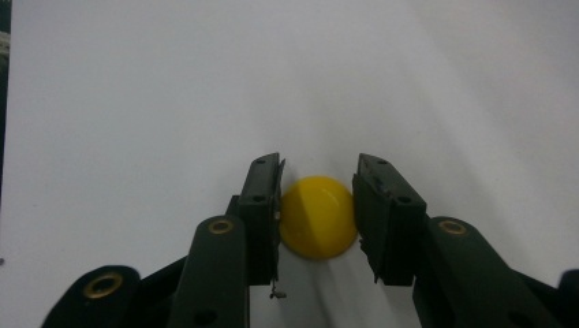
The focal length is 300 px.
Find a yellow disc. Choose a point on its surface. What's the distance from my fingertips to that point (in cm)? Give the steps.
Where the fingertips would meet: pixel (312, 186), depth ≈ 11.2 cm
Yellow disc: pixel (318, 233), depth ≈ 8.7 cm
Forward = object depth - fingertip depth = 8.7 - 11.2 = -2.5 cm
Right of the fingertips ≈ 0.0 cm
Down from the fingertips ≈ 1.2 cm
Total distance = sqrt(forward^2 + right^2 + down^2) = sqrt((-2.5)^2 + 0.0^2 + 1.2^2) = 2.8 cm
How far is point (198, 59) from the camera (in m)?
0.138
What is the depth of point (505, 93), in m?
0.132
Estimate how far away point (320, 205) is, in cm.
8.9
